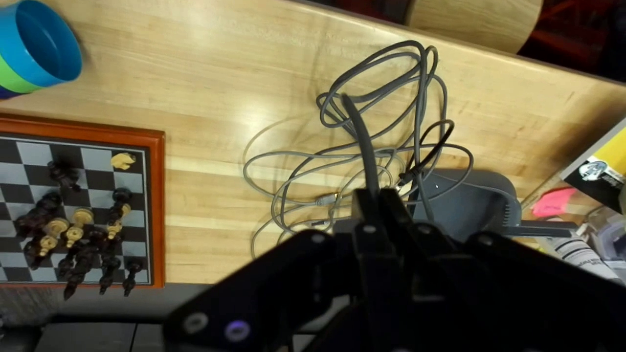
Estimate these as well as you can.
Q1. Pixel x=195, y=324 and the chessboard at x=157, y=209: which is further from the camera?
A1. the chessboard at x=157, y=209

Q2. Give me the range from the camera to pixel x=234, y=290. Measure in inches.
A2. 3.6 in

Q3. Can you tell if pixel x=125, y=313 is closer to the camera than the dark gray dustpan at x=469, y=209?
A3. no

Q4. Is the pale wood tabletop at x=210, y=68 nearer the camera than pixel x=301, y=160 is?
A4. yes

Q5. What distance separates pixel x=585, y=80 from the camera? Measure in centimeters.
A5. 60.0 cm

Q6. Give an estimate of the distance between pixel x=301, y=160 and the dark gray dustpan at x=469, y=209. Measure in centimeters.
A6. 37.8 cm

